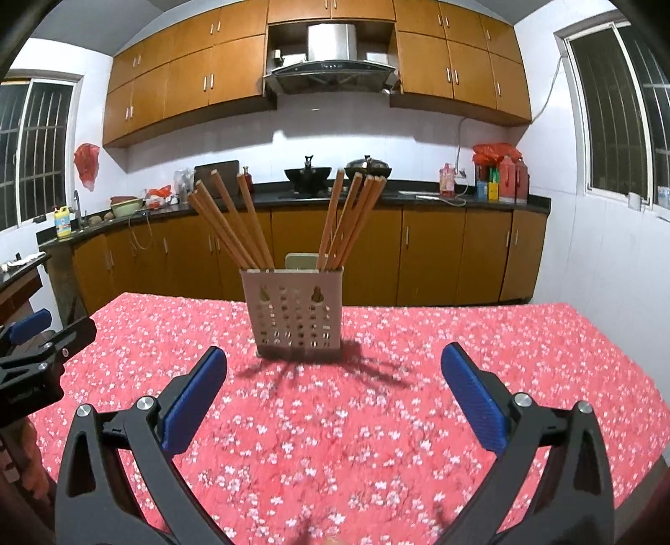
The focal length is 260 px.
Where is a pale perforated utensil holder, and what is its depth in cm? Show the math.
Position in the image: (294, 307)
Edge pixels: (249, 314), (341, 315)
Span in pixels = √((341 − 249)² + (315 − 314)²) = 92 px
True span ≈ 12.5 cm
Depth = focal length × true span / span in pixels = 260 × 12.5 / 92 = 35.3 cm
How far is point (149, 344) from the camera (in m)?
0.36
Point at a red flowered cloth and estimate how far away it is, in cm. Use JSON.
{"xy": [364, 449], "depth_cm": 21.7}
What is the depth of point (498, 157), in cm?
151.7
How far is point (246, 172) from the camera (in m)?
1.79
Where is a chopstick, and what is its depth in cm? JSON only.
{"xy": [259, 258], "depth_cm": 31.3}
